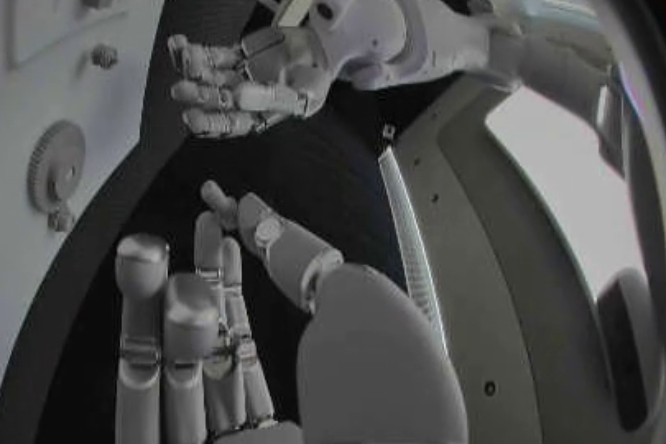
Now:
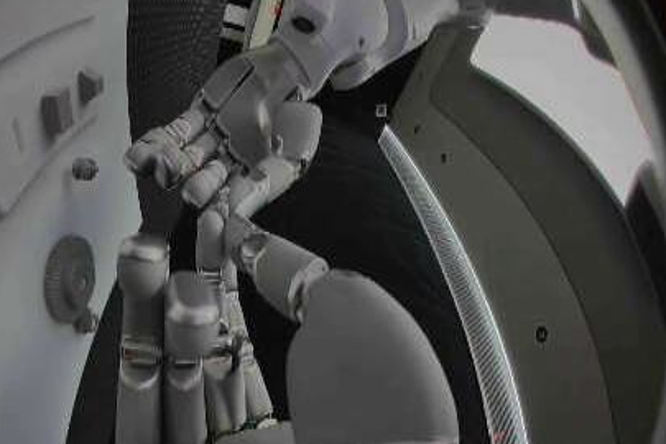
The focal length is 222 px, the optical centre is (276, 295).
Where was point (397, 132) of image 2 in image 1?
[398, 157]
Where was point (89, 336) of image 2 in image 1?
[62, 235]
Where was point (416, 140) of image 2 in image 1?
[414, 172]
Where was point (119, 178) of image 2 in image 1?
[130, 82]
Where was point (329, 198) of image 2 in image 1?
[319, 192]
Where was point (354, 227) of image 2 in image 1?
[336, 229]
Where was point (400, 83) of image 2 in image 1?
[413, 113]
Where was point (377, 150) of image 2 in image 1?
[375, 167]
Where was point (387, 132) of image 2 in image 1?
[388, 154]
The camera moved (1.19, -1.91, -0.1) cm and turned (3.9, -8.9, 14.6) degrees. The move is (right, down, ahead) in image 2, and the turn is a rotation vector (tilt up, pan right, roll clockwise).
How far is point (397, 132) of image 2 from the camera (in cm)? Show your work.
Match in image 1: (398, 157)
Lens distortion: too large to triangulate
Depth by eye ≈ 209.7 cm
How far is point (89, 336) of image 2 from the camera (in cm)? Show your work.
Match in image 1: (62, 235)
Lens distortion: too large to triangulate
Depth by eye ≈ 18.7 cm
